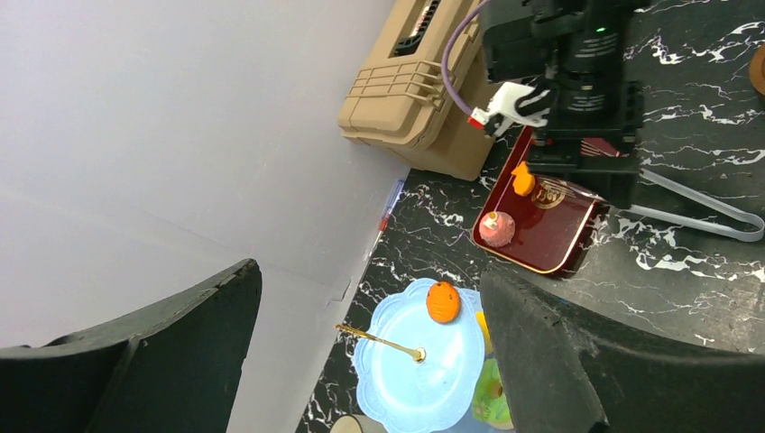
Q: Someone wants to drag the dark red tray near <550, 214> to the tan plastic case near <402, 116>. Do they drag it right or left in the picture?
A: left
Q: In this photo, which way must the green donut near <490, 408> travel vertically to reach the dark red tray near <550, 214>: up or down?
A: up
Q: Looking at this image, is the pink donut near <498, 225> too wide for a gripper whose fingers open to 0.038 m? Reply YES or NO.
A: YES
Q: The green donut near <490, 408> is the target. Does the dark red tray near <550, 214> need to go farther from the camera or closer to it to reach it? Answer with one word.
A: closer
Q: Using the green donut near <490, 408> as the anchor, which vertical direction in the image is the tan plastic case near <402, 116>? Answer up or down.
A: up
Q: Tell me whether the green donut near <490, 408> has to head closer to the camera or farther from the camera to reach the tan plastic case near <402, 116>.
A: farther
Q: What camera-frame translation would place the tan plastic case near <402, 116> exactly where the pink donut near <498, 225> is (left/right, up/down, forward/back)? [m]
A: right by 0.145, down by 0.160, forward by 0.010
